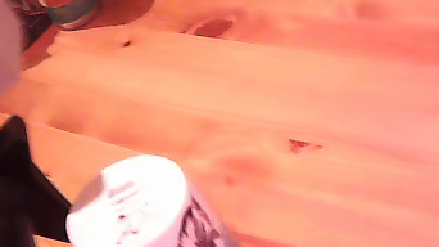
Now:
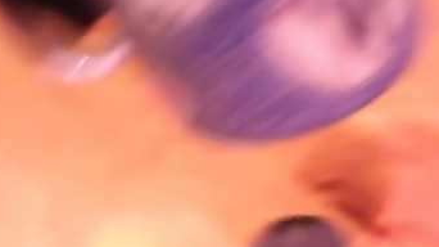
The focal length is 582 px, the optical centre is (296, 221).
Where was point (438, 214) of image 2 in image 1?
[259, 207]
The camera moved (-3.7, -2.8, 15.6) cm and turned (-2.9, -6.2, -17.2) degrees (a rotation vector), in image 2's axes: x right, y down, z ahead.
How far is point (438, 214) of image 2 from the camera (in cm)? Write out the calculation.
Same point in image 1: (259, 207)
Lens distortion: small
Corrected for the turn = (259, 207) rotated by (2.9, 6.2, 17.2) degrees = (331, 177)
Disparity in x = 331 - 438 = -107 px
Pixels from centre = 331 - 296 = 35 px
Depth = (focal length × move right - pixels from centre × move ahead) / disparity = (582 × (-3.7) - 35 × 15.6) / (-107) = (-2153.4 - 546) / (-107) = -2699.4 / (-107) = 25.2 cm
